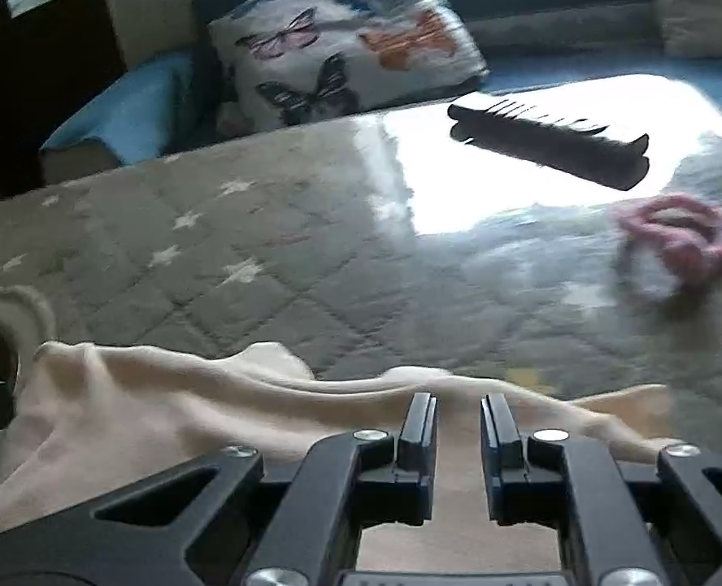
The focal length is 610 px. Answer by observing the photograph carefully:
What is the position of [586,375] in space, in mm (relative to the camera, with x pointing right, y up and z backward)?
(91, -35, -233)

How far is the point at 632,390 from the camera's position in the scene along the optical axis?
0.696 ft

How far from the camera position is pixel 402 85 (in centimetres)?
140.3

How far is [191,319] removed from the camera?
33.4cm

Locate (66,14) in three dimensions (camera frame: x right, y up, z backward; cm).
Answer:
(-120.7, 106.3, -201.6)

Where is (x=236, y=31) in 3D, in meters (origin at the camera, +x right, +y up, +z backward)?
(-0.353, 0.691, -1.500)

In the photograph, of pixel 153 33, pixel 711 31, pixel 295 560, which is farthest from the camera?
pixel 153 33

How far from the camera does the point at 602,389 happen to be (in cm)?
22.5

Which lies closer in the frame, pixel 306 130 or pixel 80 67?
pixel 306 130

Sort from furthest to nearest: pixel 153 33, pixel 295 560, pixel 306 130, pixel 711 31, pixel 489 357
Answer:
1. pixel 153 33
2. pixel 711 31
3. pixel 306 130
4. pixel 489 357
5. pixel 295 560

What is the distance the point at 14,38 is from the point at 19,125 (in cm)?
39.3

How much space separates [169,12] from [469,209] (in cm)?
187.1

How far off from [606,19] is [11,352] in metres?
1.72

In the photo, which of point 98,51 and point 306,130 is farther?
point 98,51

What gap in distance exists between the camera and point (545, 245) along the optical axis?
12.25 inches

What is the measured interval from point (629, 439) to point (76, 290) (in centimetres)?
36.8

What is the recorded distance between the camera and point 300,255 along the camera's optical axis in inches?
14.15

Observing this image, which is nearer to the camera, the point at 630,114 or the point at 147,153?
the point at 630,114

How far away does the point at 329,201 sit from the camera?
0.41 m

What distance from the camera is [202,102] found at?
169.2 cm

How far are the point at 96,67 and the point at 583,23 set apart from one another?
5.859ft

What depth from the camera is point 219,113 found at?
1573mm

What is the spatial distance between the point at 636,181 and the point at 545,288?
11.8cm
